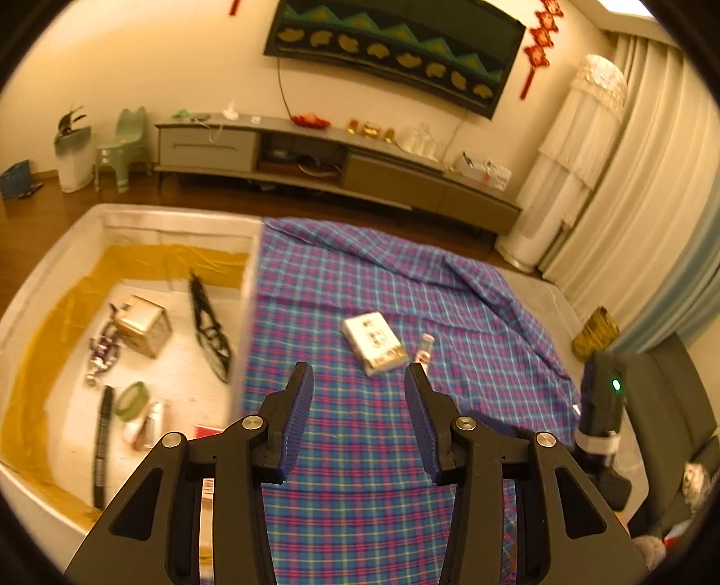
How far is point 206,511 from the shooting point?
0.161 m

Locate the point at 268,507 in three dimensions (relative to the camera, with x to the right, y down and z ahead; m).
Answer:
(-0.078, 0.187, 0.187)

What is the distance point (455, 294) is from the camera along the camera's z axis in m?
0.491

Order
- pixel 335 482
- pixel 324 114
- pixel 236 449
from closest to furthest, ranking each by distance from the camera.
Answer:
pixel 236 449
pixel 335 482
pixel 324 114

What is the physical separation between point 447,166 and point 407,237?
1.999 ft

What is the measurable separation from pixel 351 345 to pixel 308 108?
1600 millimetres

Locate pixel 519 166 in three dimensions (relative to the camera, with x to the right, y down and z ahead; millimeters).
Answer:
(1233, -990, 1645)

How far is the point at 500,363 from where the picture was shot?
391 mm

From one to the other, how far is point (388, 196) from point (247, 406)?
1.414 m

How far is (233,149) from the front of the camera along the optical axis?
120.5 cm

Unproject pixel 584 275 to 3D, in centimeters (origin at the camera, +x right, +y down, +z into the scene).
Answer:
(158.6, -15.7, 143.3)

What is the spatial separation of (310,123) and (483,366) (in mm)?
1506

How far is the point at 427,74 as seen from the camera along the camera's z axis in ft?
3.813

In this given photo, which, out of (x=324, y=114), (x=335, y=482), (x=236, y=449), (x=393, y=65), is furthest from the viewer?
(x=324, y=114)

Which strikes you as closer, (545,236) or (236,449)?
(236,449)

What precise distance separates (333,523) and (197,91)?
200.0 cm

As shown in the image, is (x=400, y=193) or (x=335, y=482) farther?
(x=400, y=193)

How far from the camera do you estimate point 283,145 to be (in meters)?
1.439

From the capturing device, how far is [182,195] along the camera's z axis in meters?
1.383

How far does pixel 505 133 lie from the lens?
1483mm

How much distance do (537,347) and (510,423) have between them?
181mm

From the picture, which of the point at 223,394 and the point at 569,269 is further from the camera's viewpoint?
the point at 569,269

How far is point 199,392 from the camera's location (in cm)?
24.2
